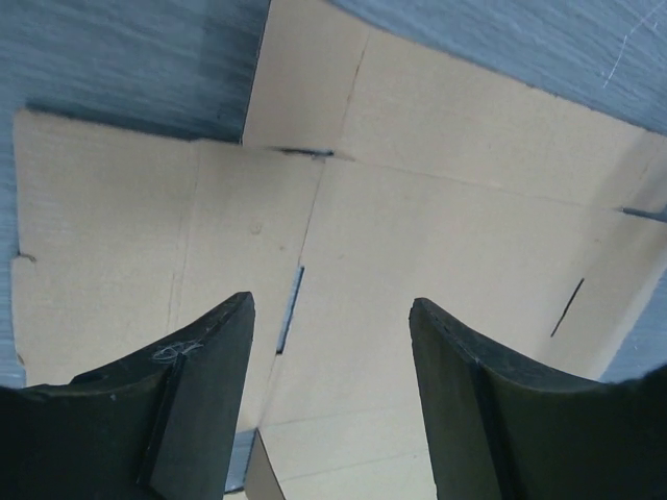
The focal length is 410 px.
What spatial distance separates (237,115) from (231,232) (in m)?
0.055

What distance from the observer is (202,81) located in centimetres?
16.2

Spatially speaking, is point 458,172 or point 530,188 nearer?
point 458,172

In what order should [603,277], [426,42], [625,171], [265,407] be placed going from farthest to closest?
1. [603,277]
2. [625,171]
3. [265,407]
4. [426,42]

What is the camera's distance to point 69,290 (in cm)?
17.8

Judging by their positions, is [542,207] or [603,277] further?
[603,277]

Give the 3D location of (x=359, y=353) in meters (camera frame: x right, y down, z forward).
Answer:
(0.016, 0.068, 0.272)

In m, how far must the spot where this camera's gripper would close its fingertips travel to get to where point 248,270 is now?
0.073

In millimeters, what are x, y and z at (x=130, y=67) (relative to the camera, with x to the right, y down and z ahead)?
(-76, -69, 150)

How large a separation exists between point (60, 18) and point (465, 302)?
0.268 meters

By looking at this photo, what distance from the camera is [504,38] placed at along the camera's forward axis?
20.7 cm

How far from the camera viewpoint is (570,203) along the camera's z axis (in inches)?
11.34

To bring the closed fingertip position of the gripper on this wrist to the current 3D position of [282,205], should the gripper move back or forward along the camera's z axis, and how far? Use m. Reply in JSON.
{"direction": "forward", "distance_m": 0.051}

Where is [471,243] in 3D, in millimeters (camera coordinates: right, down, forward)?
(90, -6, 266)

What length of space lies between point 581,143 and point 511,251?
0.272 ft

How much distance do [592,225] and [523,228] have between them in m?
0.075

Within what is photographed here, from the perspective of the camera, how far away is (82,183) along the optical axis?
0.161 meters

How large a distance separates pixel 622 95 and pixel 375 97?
0.181 metres

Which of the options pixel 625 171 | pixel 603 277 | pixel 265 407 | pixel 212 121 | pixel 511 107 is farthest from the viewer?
pixel 603 277

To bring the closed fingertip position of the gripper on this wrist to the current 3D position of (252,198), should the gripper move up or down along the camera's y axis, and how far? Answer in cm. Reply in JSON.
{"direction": "up", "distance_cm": 4.2}

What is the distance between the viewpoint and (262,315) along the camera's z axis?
226mm

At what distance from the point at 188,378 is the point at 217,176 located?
0.116m

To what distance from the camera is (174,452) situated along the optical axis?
0.078 m

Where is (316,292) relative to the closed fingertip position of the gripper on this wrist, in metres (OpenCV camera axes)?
(-0.008, 0.006, 0.084)

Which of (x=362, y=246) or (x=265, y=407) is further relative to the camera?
(x=265, y=407)

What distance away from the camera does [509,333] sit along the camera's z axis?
33.3 cm

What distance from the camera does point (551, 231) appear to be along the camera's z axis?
11.59 inches
